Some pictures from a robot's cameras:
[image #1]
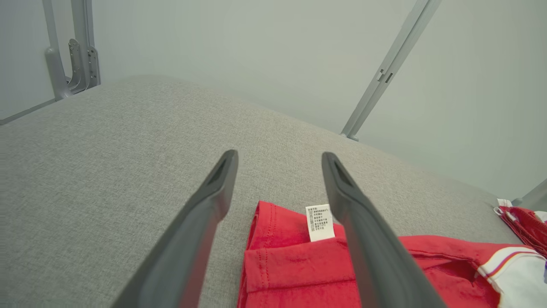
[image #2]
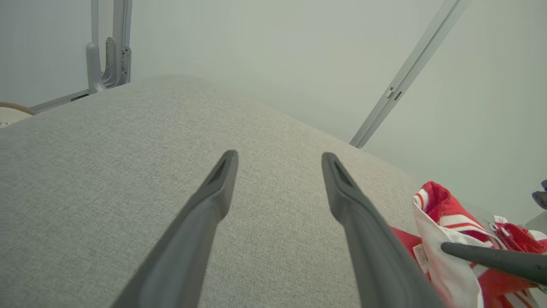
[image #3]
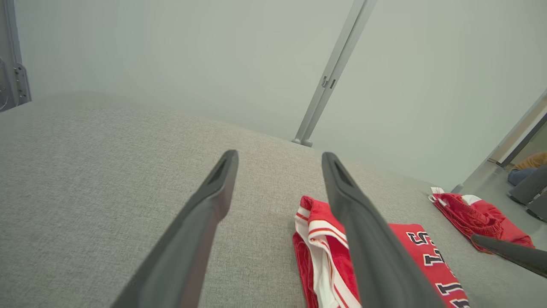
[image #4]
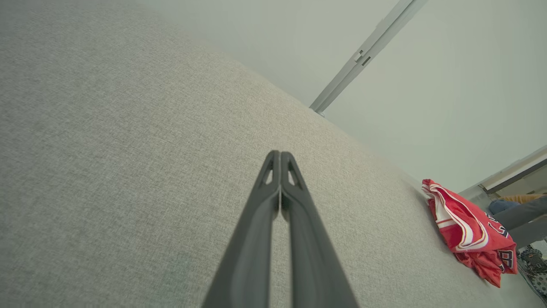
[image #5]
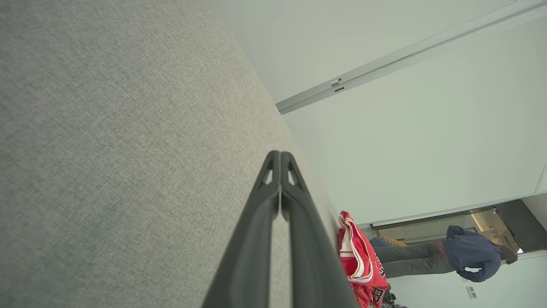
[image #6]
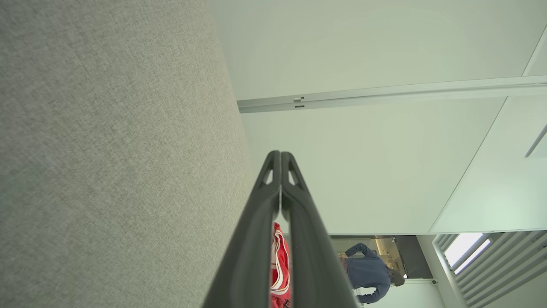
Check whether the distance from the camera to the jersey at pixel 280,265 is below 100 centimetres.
Yep
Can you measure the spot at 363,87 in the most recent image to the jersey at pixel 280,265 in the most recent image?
59.8 centimetres
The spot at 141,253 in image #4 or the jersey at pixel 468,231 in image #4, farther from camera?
The jersey at pixel 468,231 in image #4
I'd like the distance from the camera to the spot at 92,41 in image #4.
22.9 centimetres
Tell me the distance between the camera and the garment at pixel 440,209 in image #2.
23.2 centimetres
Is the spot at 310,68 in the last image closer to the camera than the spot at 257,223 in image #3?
Nope
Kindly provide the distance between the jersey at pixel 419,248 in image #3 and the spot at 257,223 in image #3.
19.8 centimetres
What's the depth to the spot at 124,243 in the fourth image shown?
13.8 centimetres
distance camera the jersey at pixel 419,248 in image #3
24.7 centimetres
